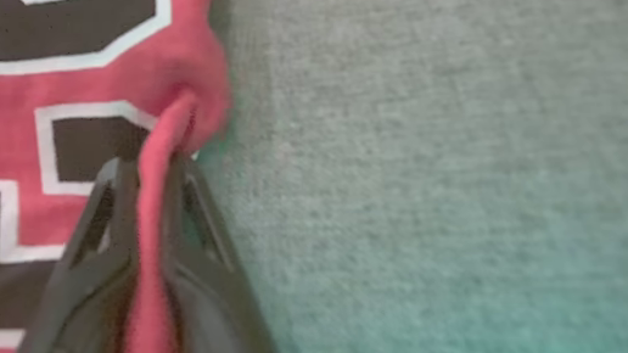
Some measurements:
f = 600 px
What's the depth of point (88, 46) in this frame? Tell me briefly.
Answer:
The distance from the camera to point (88, 46) is 93 mm.
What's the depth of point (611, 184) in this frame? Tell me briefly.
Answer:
The distance from the camera to point (611, 184) is 96 mm.
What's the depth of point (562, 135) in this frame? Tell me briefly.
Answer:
The distance from the camera to point (562, 135) is 101 mm.
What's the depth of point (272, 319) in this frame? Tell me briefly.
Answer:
The distance from the camera to point (272, 319) is 91 mm.
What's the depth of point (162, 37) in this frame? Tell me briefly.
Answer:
The distance from the camera to point (162, 37) is 95 mm.
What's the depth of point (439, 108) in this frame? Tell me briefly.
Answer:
The distance from the camera to point (439, 108) is 105 mm.
